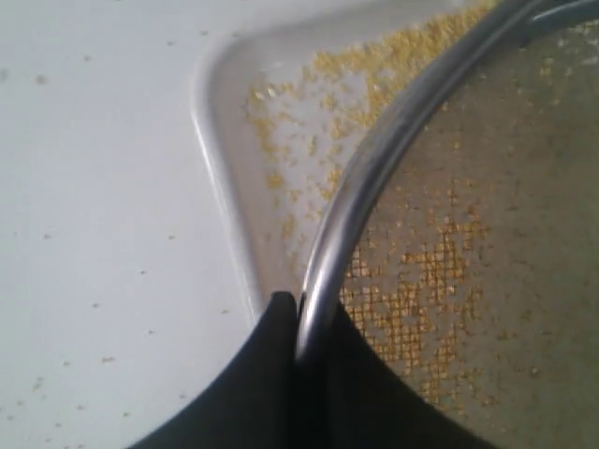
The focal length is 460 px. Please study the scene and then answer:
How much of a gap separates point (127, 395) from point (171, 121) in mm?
112

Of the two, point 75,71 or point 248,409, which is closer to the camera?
point 248,409

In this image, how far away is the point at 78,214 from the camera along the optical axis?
18.3cm

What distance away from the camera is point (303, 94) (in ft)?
0.597

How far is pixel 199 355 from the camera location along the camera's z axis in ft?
0.623

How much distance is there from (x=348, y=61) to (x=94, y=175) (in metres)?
0.109

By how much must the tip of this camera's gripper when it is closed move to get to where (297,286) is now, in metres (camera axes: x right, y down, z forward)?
(-0.002, 0.002, 0.068)

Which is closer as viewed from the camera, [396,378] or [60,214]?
[396,378]

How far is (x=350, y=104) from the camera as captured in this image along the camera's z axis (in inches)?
7.20

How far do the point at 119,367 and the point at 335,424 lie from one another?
150 millimetres

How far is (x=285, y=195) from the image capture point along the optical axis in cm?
18.5

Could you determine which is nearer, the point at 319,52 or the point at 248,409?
the point at 248,409

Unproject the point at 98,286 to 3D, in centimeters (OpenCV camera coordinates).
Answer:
(-8.0, 3.3, 18.5)

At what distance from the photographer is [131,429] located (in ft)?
0.623

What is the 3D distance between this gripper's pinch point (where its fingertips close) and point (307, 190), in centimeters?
7.5

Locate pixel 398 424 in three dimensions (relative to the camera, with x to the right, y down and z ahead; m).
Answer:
(0.014, 0.031, 0.064)

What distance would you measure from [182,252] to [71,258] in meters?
0.043

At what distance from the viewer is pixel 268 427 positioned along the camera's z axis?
0.208ft

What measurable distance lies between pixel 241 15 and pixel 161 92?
4.3 cm

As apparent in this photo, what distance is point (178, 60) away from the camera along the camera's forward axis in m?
0.181

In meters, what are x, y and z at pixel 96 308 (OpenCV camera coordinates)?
(-0.081, 0.042, 0.186)

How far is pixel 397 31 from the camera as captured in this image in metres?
0.181

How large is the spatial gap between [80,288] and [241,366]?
0.128m

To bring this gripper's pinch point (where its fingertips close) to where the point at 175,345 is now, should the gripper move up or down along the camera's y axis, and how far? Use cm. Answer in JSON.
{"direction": "down", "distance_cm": 2.6}

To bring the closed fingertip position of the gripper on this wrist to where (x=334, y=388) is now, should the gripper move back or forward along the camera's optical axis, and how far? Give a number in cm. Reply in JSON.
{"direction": "back", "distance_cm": 4.5}
